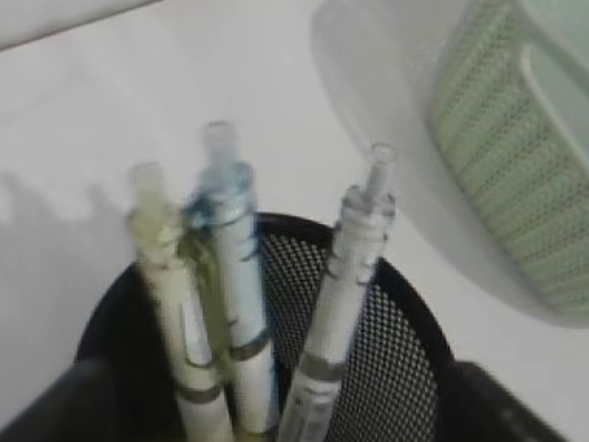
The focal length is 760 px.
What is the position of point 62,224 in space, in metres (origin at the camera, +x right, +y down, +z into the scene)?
(-0.079, 0.001, 0.256)

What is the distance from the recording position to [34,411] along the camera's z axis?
0.319ft

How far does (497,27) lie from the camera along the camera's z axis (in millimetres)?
246

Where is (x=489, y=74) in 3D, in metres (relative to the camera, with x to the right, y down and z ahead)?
(0.065, -0.049, 0.258)

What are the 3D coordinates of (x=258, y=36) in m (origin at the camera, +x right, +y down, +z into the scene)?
(-0.015, -0.076, 0.310)

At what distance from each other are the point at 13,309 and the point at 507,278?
182 millimetres

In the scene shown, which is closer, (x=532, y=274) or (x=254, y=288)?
(x=254, y=288)

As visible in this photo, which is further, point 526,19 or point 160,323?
point 526,19

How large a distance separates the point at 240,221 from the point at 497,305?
16.8cm

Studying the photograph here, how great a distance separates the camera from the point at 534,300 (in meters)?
0.298

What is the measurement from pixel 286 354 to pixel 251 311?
2.2cm

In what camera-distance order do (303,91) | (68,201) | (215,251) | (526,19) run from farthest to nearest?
(303,91) > (68,201) > (526,19) > (215,251)

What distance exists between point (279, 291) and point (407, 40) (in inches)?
7.31

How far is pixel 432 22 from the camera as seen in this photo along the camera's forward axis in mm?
338

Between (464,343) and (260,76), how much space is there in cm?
12.9

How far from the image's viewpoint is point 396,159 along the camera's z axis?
0.995 ft

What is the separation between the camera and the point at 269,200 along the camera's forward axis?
283 millimetres

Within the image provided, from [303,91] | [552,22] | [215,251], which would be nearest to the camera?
[215,251]

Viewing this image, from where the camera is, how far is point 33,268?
24.8 centimetres

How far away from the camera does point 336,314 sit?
162 mm

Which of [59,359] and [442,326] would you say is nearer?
[59,359]

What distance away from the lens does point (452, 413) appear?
11.1 centimetres

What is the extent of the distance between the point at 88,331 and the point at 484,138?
0.172 metres
